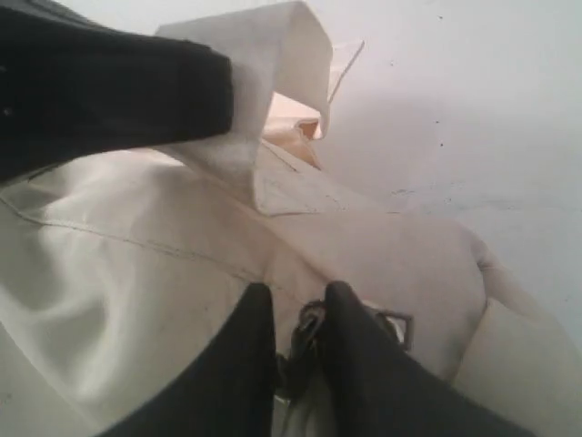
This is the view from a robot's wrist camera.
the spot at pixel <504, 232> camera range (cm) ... 31.7
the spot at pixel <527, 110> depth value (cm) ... 36.1
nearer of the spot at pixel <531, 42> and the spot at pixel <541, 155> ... spot at pixel <541, 155>
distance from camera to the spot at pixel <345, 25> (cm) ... 44.6
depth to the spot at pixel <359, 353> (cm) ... 8.2
